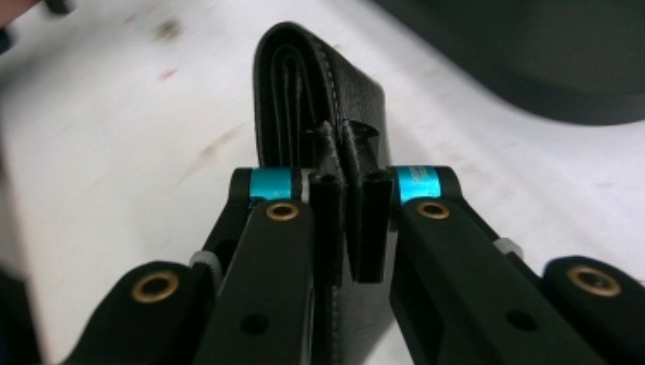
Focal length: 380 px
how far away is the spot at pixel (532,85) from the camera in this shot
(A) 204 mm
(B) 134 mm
(A) 204 mm
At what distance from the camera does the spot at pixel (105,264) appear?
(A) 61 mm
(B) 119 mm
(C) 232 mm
(C) 232 mm
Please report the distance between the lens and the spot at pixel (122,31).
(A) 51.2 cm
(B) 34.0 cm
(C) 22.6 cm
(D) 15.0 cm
(B) 34.0 cm
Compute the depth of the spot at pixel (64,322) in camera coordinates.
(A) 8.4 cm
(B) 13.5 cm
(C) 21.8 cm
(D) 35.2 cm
(C) 21.8 cm
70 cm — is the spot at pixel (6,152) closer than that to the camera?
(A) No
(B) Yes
(B) Yes
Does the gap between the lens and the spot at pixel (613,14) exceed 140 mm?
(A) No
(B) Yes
(B) Yes
